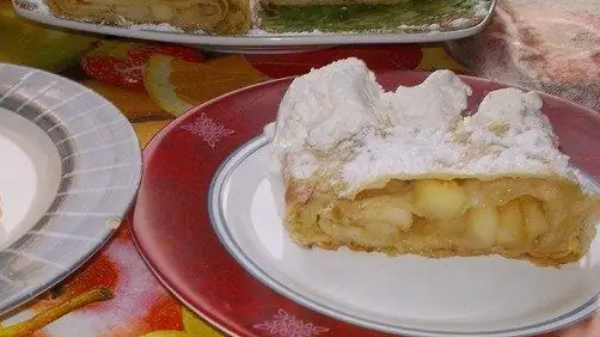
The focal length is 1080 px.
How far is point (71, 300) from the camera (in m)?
0.447
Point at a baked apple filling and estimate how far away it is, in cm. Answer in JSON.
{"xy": [455, 219], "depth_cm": 44.4}
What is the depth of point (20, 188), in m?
0.495
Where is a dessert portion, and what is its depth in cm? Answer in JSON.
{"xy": [428, 171], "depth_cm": 43.6}
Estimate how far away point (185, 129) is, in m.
0.490
